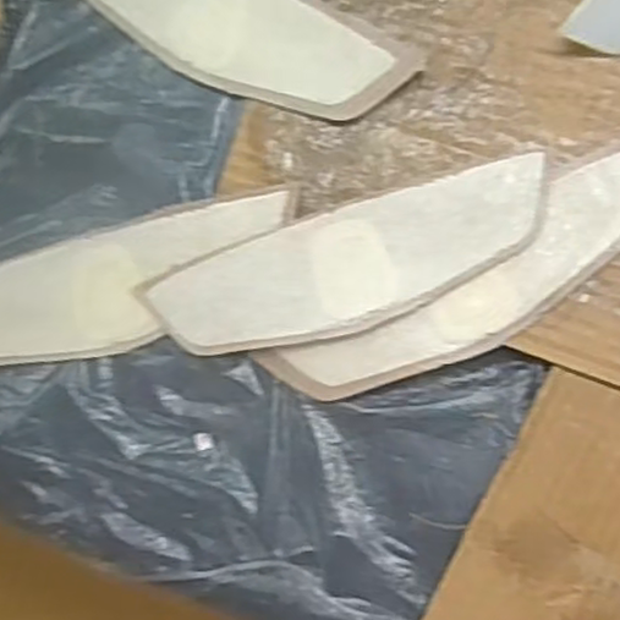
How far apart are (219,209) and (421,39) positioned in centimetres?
11.2

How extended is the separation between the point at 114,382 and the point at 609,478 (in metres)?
0.211

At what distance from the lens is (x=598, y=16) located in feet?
1.081

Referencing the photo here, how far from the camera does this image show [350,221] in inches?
13.78

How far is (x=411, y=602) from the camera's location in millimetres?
341

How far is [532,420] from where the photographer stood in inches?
13.09

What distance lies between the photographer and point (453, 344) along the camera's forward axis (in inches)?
13.29

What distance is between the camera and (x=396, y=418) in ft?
1.144

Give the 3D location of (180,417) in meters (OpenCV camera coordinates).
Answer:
(-0.055, 0.046, 0.371)

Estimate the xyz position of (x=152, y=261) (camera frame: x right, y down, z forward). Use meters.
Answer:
(-0.067, -0.021, 0.370)

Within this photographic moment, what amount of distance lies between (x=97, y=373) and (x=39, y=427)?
1.29 inches

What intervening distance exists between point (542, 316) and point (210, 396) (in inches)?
5.68

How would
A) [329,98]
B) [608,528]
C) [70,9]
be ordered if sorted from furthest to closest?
[70,9], [329,98], [608,528]

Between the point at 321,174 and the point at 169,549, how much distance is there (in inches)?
6.72

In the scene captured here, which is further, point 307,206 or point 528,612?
point 307,206

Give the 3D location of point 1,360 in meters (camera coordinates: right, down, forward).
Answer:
(-0.135, 0.022, 0.387)

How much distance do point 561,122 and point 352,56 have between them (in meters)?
0.091

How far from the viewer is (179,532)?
36.2 cm

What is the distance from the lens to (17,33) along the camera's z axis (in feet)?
1.301

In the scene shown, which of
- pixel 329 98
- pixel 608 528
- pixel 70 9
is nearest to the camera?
pixel 608 528

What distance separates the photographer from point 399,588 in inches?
13.49

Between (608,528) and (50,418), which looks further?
(50,418)

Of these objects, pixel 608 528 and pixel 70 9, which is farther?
pixel 70 9
